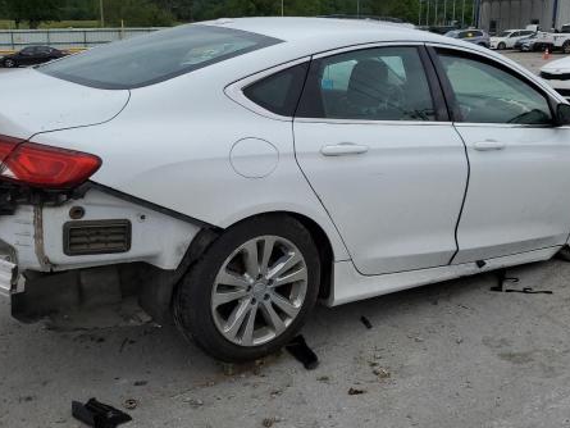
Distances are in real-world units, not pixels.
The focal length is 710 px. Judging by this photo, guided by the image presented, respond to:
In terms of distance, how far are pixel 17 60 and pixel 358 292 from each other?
36404mm

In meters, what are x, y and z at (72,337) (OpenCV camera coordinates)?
(-1.13, 0.66, 3.79)

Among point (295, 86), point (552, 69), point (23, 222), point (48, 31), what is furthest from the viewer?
point (48, 31)

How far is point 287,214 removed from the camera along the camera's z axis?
129 inches

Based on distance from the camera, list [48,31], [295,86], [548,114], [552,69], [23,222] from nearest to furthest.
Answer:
[23,222], [295,86], [548,114], [552,69], [48,31]

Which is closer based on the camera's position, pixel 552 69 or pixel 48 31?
pixel 552 69

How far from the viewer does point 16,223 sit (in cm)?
285

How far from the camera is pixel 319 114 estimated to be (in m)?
3.41

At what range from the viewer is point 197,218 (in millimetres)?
2997

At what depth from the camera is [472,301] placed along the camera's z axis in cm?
425

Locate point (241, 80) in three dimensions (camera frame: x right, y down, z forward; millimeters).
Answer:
(-199, -612, 3228)

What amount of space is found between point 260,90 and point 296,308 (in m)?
1.05

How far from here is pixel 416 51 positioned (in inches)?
152

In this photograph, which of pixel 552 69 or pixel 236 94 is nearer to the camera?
pixel 236 94

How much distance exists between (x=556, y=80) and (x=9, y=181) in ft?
41.2

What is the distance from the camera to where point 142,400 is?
3.18m

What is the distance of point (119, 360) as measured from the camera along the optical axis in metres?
3.55

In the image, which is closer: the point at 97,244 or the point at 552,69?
the point at 97,244

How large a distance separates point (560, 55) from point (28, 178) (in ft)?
133

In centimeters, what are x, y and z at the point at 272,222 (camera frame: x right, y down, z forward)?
(-6, 4, 322)

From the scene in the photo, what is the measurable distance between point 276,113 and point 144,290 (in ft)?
3.28

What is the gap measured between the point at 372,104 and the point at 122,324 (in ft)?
5.41

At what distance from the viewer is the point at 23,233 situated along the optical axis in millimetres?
2834
